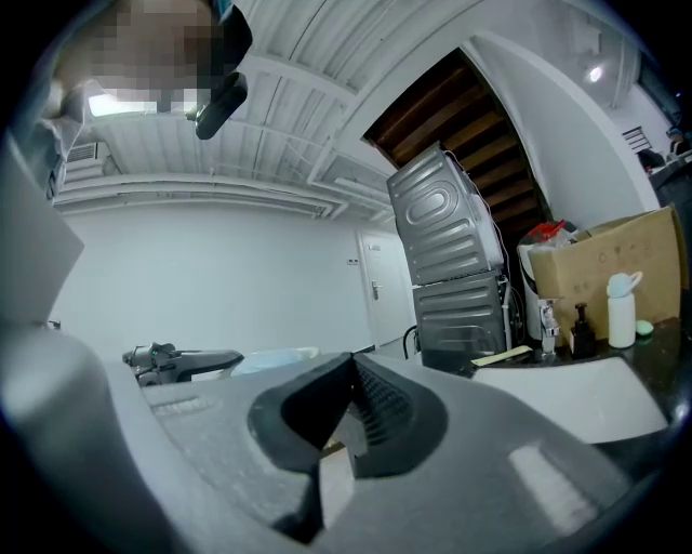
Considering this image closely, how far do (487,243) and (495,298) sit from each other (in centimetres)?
28.5

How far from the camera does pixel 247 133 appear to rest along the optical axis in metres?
1.287

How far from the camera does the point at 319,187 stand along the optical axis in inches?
86.66

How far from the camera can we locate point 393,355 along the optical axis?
2.252 meters

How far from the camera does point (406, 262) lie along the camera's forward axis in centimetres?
370.3

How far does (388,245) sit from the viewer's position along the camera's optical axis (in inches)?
138.10

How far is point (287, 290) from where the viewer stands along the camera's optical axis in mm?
2133

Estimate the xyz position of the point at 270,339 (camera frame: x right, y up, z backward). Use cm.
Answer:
(-99.5, -84.8, -187.1)

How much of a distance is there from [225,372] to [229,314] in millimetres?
2034

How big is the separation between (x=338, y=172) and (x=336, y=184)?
0.188 metres

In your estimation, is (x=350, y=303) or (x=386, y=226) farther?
(x=386, y=226)

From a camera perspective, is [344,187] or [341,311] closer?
[344,187]

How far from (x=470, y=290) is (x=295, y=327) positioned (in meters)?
2.012

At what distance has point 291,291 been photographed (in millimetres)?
2164

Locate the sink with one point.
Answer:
(573, 395)

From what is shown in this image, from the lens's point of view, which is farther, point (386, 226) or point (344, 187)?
point (386, 226)

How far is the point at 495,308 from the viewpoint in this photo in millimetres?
653

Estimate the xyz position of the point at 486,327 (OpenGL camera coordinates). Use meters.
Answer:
(0.718, -0.289, -0.689)
